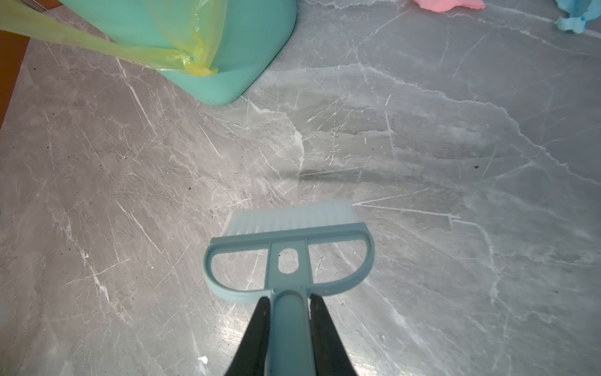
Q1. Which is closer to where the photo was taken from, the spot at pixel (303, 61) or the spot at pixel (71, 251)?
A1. Should be the spot at pixel (303, 61).

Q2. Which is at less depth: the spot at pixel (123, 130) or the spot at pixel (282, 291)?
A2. The spot at pixel (282, 291) is closest.

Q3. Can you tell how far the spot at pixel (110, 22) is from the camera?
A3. It's 0.157 meters away.

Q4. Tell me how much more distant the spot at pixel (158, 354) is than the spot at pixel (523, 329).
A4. Looks like 0.082 meters.

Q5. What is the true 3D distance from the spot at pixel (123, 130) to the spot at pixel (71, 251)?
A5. They're about 0.201 meters apart.

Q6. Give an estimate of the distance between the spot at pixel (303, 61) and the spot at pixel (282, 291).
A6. Straight line: 0.267 meters.

